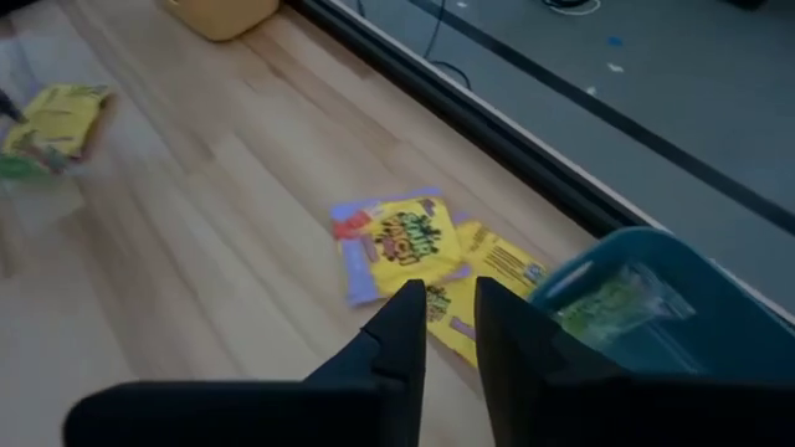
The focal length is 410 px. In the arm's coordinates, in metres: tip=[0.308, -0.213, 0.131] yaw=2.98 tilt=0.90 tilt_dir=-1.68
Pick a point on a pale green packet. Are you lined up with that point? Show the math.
Pale green packet: at (616, 302)
Going straight down, the gripper lands at: (434, 385)
Gap right in the image ≈ 0.093 m
Gap up in the image ≈ 0.032 m
Image right, in the arm's axes = (cos(yaw), sin(yaw)) = (cos(2.98), sin(2.98)) = (-0.987, 0.161)
Image up, in the arm's axes = (-sin(yaw), cos(yaw)) = (-0.161, -0.987)
Move = gap right × image right + gap up × image up = 0.093 × (-0.987, 0.161) + 0.032 × (-0.161, -0.987) = (-0.097, -0.017) m
Target = tip + move = (0.308, -0.213) + (-0.097, -0.017) = (0.211, -0.230) m
Distance to move = √((-0.097)² + (-0.017)²) = 0.098 m
Lined up (within 0.02 m)? 0.098 ≥ 0.02, so no
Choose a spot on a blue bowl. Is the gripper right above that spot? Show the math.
Blue bowl: at (646, 268)
Going straight down, the gripper lands at: (434, 385)
Gap right in the image ≈ 0.112 m
Gap up in the image ≈ 0.050 m
Image right, in the arm's axes = (cos(yaw), sin(yaw)) = (cos(2.98), sin(2.98)) = (-0.987, 0.161)
Image up, in the arm's axes = (-sin(yaw), cos(yaw)) = (-0.161, -0.987)
Move = gap right × image right + gap up × image up = 0.112 × (-0.987, 0.161) + 0.050 × (-0.161, -0.987) = (-0.119, -0.031) m
Target = tip + move = (0.308, -0.213) + (-0.119, -0.031) = (0.189, -0.244) m
Distance to move = √((-0.119)² + (-0.031)²) = 0.123 m
Lined up (within 0.02 m)? 0.123 ≥ 0.02, so no
